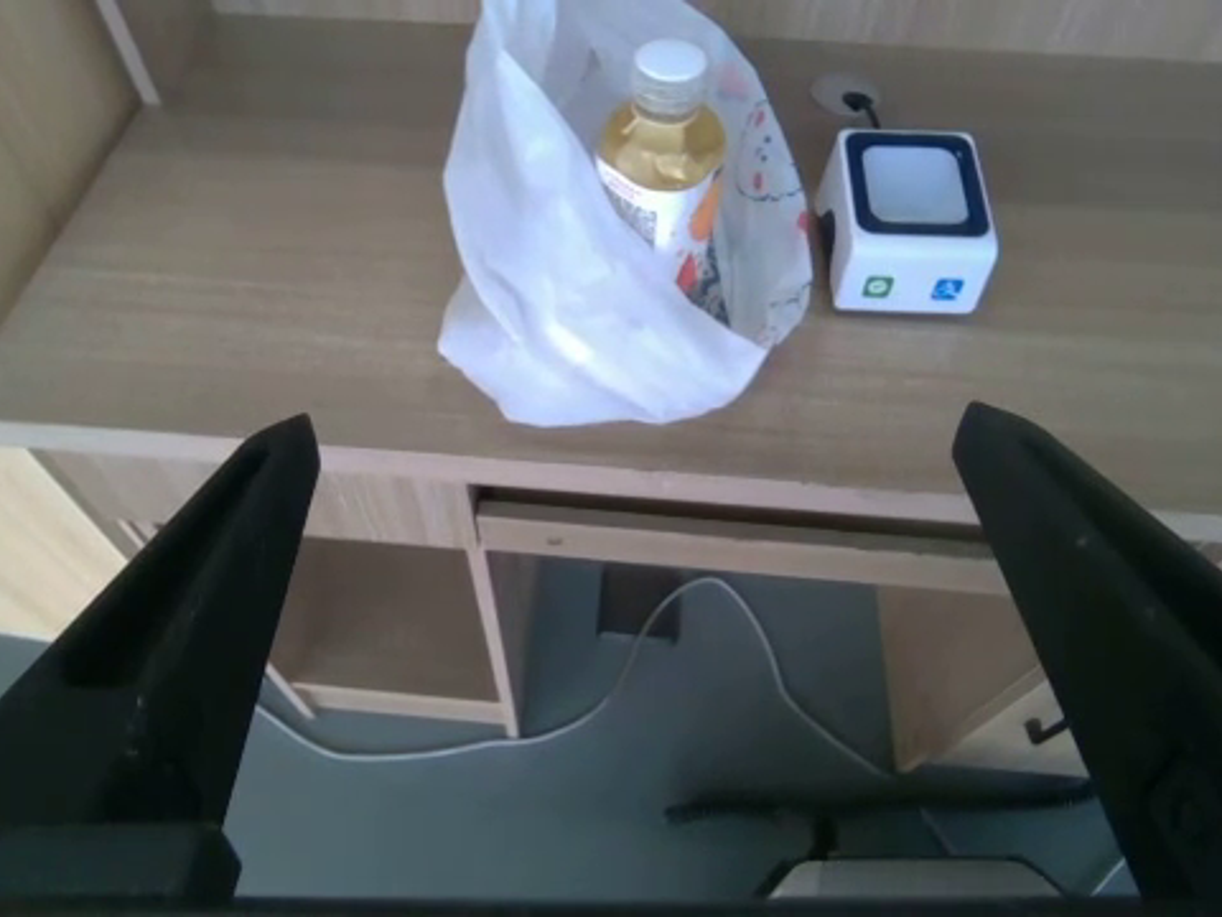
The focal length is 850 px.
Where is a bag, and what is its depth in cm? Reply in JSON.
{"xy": [581, 340], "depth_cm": 45.7}
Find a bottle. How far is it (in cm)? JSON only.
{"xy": [660, 156], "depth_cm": 42.9}
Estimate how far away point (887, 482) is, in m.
0.475
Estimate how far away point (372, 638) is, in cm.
103.4
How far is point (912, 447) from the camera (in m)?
0.490
